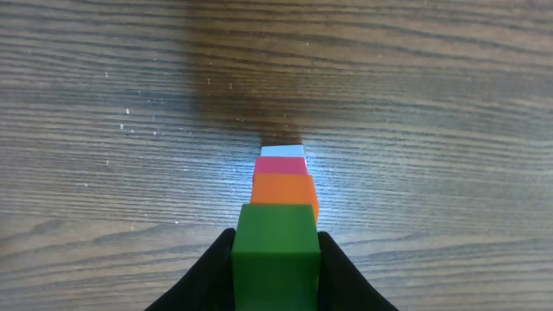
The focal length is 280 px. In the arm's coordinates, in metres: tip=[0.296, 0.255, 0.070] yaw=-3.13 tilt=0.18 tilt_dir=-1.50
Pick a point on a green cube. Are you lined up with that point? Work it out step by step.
Green cube: pixel (276, 264)
Going straight down, the gripper lands at: (276, 245)
Gap right in the picture ≈ 0.001 m
Gap up in the picture ≈ 0.008 m (as if seen from straight overhead; perspective puts the point's pixel below the landing spot)
Picture right, in the arm's axes = (cos(yaw), sin(yaw)) = (cos(-3.13), sin(-3.13)) = (-1.000, -0.012)
Picture up, in the arm's axes = (-sin(yaw), cos(yaw)) = (0.012, -1.000)
Move = gap right · picture right + gap up · picture up = 0.001 · (-1.000, -0.012) + 0.008 · (0.012, -1.000) = (-0.001, -0.008) m
Target = tip + move = (0.296, 0.255) + (-0.001, -0.008) = (0.295, 0.247) m
Distance to move = √((-0.001)² + (-0.008)²) = 0.008 m
Lined up (within 0.02 m)? 0.008 < 0.02, so yes
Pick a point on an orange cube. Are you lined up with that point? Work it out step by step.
Orange cube: pixel (285, 187)
Going straight down, the gripper lands at: (276, 245)
Gap right in the picture ≈ 0.003 m
Gap up in the picture ≈ 0.014 m
Picture right, in the arm's axes = (cos(yaw), sin(yaw)) = (cos(-3.13), sin(-3.13)) = (-1.000, -0.012)
Picture up, in the arm's axes = (-sin(yaw), cos(yaw)) = (0.012, -1.000)
Move = gap right · picture right + gap up · picture up = 0.003 · (-1.000, -0.012) + 0.014 · (0.012, -1.000) = (-0.003, -0.014) m
Target = tip + move = (0.296, 0.255) + (-0.003, -0.014) = (0.293, 0.241) m
Distance to move = √((-0.003)² + (-0.014)²) = 0.014 m
Lined up (within 0.02 m)? 0.014 < 0.02, so yes
